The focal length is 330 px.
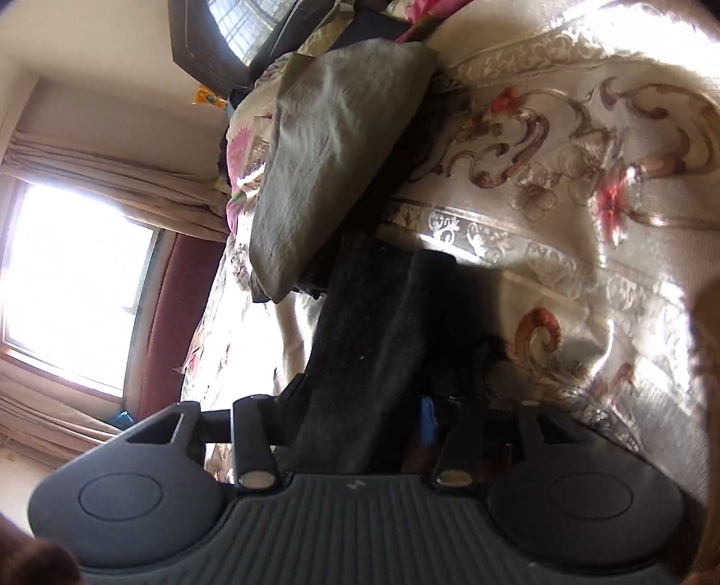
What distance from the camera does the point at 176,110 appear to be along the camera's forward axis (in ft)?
5.76

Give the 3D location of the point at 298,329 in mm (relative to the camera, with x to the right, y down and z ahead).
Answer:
(-57, 28, 333)

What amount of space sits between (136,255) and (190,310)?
659 millimetres

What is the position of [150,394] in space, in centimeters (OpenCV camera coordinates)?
(-147.8, 67.0, 204.2)

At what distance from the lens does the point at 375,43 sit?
190mm

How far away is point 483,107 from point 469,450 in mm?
177

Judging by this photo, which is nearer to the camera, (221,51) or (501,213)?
(501,213)

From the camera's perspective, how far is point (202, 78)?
1.05 meters

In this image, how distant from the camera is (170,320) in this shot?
80.00 inches

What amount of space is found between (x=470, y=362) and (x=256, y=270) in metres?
0.21

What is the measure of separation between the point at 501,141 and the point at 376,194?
11.6 cm

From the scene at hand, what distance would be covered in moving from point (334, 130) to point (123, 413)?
2.70 meters

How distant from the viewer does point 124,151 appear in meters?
1.69

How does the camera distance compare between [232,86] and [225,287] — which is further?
[232,86]

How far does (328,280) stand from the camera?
23.9cm

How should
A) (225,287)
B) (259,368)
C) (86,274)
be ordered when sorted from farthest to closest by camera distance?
1. (86,274)
2. (225,287)
3. (259,368)

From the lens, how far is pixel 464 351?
11.4cm

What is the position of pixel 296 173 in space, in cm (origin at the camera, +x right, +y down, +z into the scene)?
(-4.9, -10.7, 26.2)

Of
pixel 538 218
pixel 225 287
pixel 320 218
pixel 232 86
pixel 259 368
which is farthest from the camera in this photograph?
pixel 232 86

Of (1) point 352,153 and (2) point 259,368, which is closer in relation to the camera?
(1) point 352,153

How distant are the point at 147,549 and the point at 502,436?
8.1 centimetres

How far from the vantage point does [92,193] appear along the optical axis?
5.333 ft

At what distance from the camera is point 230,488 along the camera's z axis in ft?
0.18
